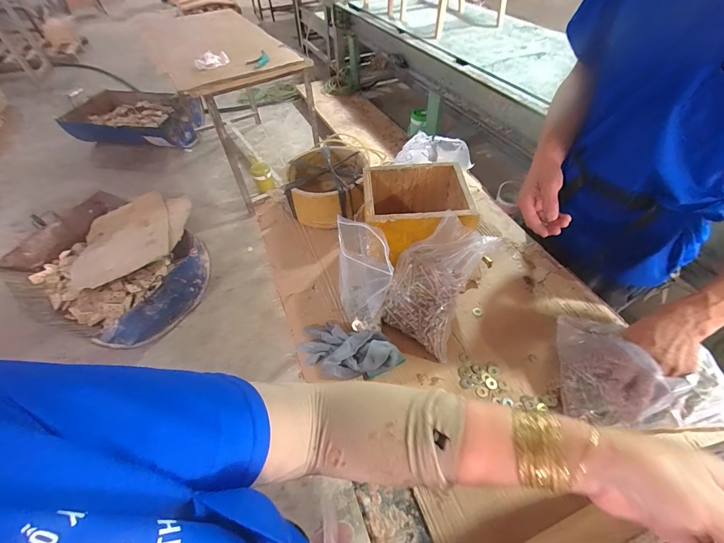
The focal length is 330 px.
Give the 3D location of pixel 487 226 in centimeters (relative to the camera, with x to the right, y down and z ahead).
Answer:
(32.4, -11.7, 85.4)

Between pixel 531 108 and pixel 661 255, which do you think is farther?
pixel 531 108

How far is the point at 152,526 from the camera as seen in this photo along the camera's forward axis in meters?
0.16

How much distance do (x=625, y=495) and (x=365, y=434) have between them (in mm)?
176

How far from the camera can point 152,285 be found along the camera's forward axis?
1.71 metres

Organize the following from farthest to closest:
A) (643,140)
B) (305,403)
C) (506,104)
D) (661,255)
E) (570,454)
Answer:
(506,104), (661,255), (643,140), (305,403), (570,454)

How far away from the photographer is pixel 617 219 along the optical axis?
2.028 feet

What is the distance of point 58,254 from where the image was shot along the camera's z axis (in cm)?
196.8

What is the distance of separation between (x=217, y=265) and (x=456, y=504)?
6.003ft

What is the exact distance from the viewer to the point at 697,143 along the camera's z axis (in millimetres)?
483

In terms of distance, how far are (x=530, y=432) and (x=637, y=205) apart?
55.0 cm

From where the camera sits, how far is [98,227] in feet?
6.36

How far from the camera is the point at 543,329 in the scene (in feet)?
2.13

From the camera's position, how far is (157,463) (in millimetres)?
181

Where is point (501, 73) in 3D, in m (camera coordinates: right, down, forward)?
(0.826, -1.172, 1.952)

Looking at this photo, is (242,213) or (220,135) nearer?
(220,135)

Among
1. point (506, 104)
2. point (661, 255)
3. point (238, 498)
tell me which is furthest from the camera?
point (506, 104)

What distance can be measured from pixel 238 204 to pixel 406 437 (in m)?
2.34

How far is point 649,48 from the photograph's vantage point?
0.52m

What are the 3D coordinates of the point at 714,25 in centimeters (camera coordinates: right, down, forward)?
(45.6, -31.8, 42.6)

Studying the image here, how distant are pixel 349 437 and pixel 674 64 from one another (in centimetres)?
66.3

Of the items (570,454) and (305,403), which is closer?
(570,454)

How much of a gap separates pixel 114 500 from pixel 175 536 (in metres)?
0.03
